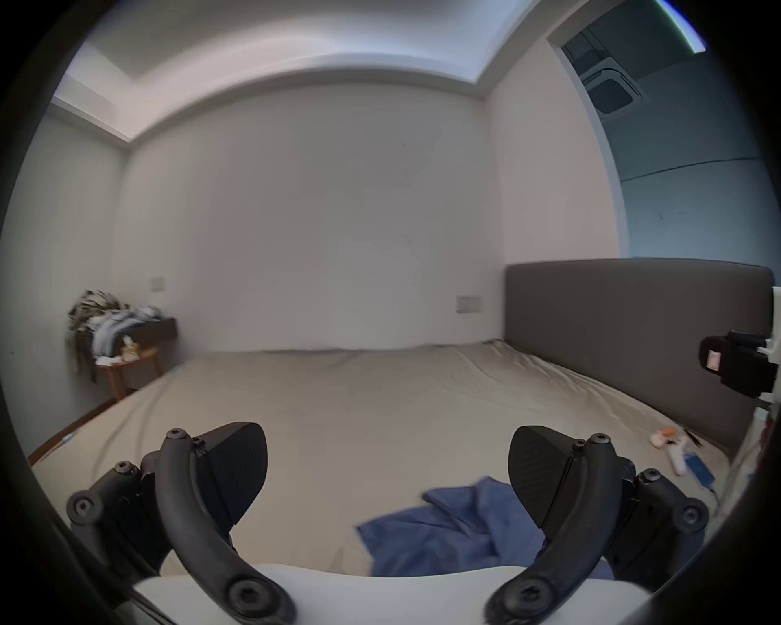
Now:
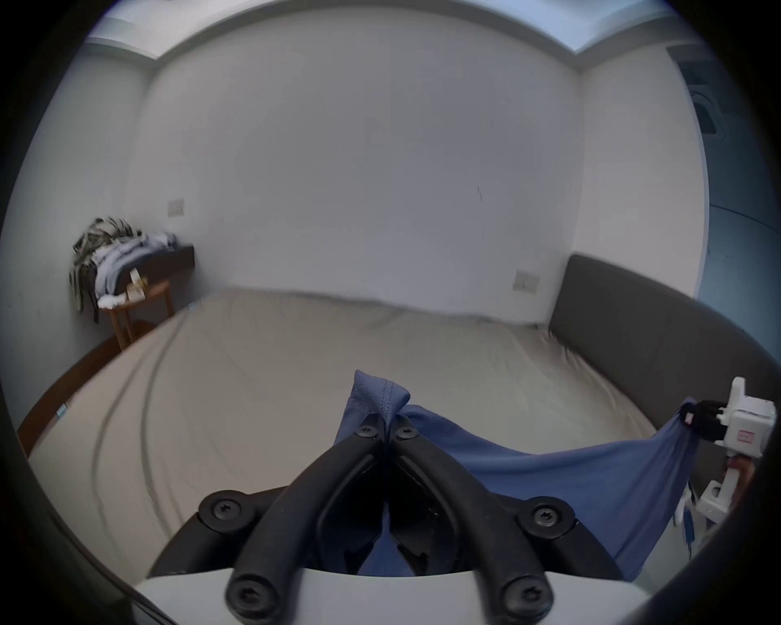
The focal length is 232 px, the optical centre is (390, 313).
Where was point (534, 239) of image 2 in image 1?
[466, 264]
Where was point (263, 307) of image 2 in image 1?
[238, 364]
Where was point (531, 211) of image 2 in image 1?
[457, 240]
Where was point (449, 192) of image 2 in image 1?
[380, 242]
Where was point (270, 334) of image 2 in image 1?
[243, 382]
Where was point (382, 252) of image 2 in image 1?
[333, 304]
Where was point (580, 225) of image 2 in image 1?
[508, 239]
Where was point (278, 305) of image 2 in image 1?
[250, 361]
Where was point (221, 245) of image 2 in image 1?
[199, 315]
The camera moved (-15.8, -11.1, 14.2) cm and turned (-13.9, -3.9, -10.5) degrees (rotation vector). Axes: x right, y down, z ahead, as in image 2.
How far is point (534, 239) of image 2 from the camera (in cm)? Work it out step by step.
Same point in image 1: (466, 264)
Lens distortion: too large to triangulate
Depth by eye ≈ 107.6 cm
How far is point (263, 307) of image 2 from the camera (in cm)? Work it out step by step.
Same point in image 1: (238, 364)
Lens distortion: too large to triangulate
Depth by eye ≈ 96.4 cm
